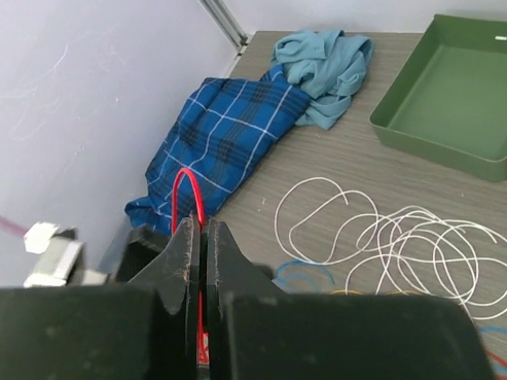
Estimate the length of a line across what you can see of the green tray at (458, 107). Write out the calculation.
Physical size ≈ 20.9 cm
Edge pixels: (438, 163), (486, 20)
Size in the image = √((486 - 438)² + (163 - 20)²) = 151 px
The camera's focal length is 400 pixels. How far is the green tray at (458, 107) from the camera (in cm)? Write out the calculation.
Depth = focal length · physical size / size in the image = 400 · 20.9 / 151 = 55.4 cm
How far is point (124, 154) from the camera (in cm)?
84.6
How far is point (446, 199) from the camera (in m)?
0.529
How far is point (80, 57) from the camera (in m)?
0.725
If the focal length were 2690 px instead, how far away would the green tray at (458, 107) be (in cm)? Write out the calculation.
Depth = focal length · physical size / size in the image = 2690 · 20.9 / 151 = 372.3 cm
